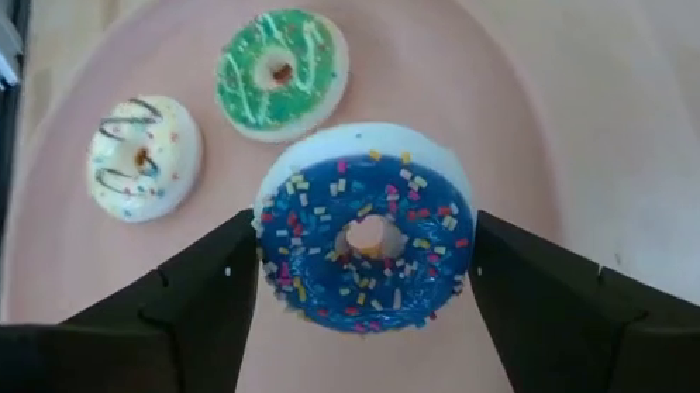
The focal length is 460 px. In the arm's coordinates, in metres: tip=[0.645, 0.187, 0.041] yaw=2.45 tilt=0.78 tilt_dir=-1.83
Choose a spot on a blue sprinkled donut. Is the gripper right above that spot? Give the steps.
Blue sprinkled donut: pixel (340, 181)
Going straight down, the gripper lands at: (362, 227)
Offset right in the picture ≈ 0.003 m
Offset up in the picture ≈ 0.005 m
Picture right, in the arm's axes = (cos(yaw), sin(yaw)) = (cos(2.45), sin(2.45)) = (-0.770, 0.638)
Picture up, in the arm's axes = (-sin(yaw), cos(yaw)) = (-0.638, -0.770)
Move = offset right · picture right + offset up · picture up = 0.003 · (-0.770, 0.638) + 0.005 · (-0.638, -0.770) = (-0.005, -0.002) m
Target = tip + move = (0.645, 0.187) + (-0.005, -0.002) = (0.640, 0.185) m
Length of the move = √((-0.005)² + (-0.002)²) = 0.005 m
Lined up (within 0.02 m)? 0.005 < 0.02, so yes
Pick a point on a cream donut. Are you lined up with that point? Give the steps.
Cream donut: pixel (145, 141)
Going straight down, the gripper lands at: (362, 227)
Offset right in the picture ≈ -0.087 m
Offset up in the picture ≈ 0.039 m
Picture right, in the arm's axes = (cos(yaw), sin(yaw)) = (cos(2.45), sin(2.45)) = (-0.770, 0.638)
Picture up, in the arm's axes = (-sin(yaw), cos(yaw)) = (-0.638, -0.770)
Move = offset right · picture right + offset up · picture up = -0.087 · (-0.770, 0.638) + 0.039 · (-0.638, -0.770) = (0.042, -0.086) m
Target = tip + move = (0.645, 0.187) + (0.042, -0.086) = (0.687, 0.101) m
Length of the move = √(0.042² + (-0.086)²) = 0.096 m
Lined up (within 0.02 m)? 0.096 ≥ 0.02, so no
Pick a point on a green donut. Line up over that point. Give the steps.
Green donut: pixel (283, 59)
Going straight down, the gripper lands at: (362, 227)
Offset right in the picture ≈ -0.032 m
Offset up in the picture ≈ 0.062 m
Picture right, in the arm's axes = (cos(yaw), sin(yaw)) = (cos(2.45), sin(2.45)) = (-0.770, 0.638)
Picture up, in the arm's axes = (-sin(yaw), cos(yaw)) = (-0.638, -0.770)
Move = offset right · picture right + offset up · picture up = -0.032 · (-0.770, 0.638) + 0.062 · (-0.638, -0.770) = (-0.015, -0.068) m
Target = tip + move = (0.645, 0.187) + (-0.015, -0.068) = (0.630, 0.119) m
Length of the move = √((-0.015)² + (-0.068)²) = 0.070 m
Lined up before the move (within 0.02 m)? 0.070 ≥ 0.02, so no
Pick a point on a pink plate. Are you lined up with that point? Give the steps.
Pink plate: pixel (434, 83)
Going straight down, the gripper lands at: (362, 227)
Offset right in the picture ≈ 0.017 m
Offset up in the picture ≈ 0.047 m
Picture right, in the arm's axes = (cos(yaw), sin(yaw)) = (cos(2.45), sin(2.45)) = (-0.770, 0.638)
Picture up, in the arm's axes = (-sin(yaw), cos(yaw)) = (-0.638, -0.770)
Move = offset right · picture right + offset up · picture up = 0.017 · (-0.770, 0.638) + 0.047 · (-0.638, -0.770) = (-0.043, -0.025) m
Target = tip + move = (0.645, 0.187) + (-0.043, -0.025) = (0.602, 0.162) m
Length of the move = √((-0.043)² + (-0.025)²) = 0.050 m
Lined up (within 0.02 m)? 0.050 ≥ 0.02, so no
